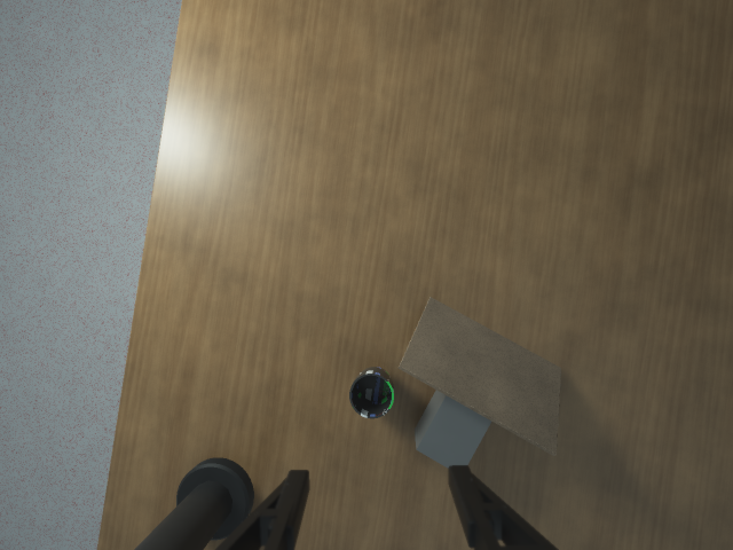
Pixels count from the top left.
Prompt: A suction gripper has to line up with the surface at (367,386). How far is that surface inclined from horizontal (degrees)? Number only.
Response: 0

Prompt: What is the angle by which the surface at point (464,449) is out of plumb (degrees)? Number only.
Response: 90

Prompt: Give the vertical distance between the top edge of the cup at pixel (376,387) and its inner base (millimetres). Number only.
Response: 51

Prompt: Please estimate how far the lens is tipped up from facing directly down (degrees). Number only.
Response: 5

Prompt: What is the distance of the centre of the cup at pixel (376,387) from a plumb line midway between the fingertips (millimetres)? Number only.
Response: 52

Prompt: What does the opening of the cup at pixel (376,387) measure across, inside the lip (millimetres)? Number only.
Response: 44

